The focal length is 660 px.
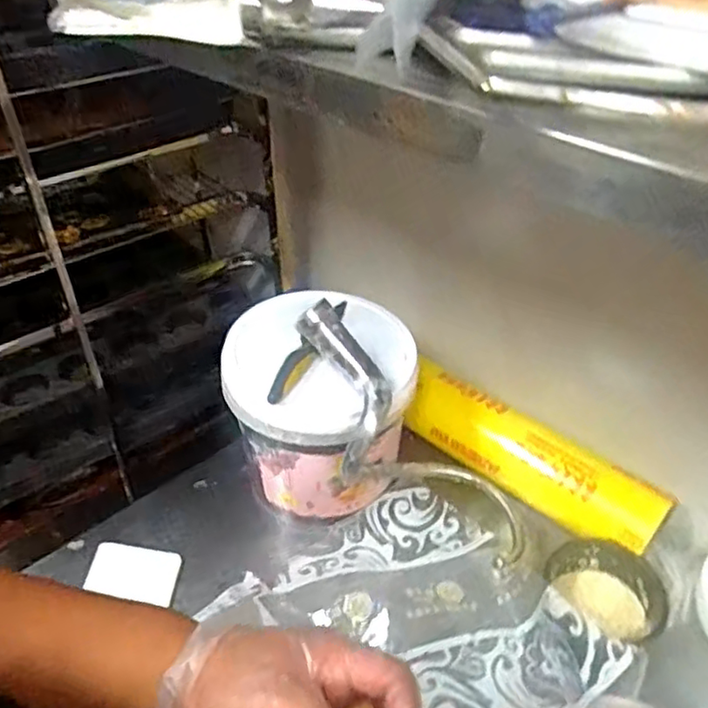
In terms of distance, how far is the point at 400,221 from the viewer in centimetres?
87.3

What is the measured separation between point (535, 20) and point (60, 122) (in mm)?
570

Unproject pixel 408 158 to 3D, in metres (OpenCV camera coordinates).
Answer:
(0.065, -0.235, 0.789)

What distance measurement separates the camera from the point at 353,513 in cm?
72.8

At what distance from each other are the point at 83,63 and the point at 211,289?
14.27 inches

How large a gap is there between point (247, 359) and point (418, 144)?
32.6 centimetres

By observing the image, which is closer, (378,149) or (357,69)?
(357,69)

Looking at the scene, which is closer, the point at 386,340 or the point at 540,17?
the point at 540,17

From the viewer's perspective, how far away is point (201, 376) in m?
0.969

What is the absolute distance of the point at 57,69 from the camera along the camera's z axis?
0.637 meters

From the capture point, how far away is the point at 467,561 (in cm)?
70.7

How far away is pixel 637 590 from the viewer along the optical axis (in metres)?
0.651

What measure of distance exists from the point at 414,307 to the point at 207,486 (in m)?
0.382

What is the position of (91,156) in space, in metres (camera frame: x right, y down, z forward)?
(-0.297, -0.224, 0.743)

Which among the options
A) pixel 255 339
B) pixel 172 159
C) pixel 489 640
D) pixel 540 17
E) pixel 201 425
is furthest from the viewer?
pixel 201 425

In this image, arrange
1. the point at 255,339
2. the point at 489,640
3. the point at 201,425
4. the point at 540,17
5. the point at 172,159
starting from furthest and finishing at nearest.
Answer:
the point at 201,425
the point at 172,159
the point at 255,339
the point at 489,640
the point at 540,17

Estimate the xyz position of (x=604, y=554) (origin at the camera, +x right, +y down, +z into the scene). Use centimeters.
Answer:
(25.8, 20.6, 67.6)

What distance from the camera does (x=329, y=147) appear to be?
789mm

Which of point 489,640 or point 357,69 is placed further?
point 489,640

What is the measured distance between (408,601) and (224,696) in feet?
1.220

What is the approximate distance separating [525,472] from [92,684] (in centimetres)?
51.1

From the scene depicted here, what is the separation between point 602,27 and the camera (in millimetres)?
300

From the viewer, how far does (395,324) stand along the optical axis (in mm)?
714
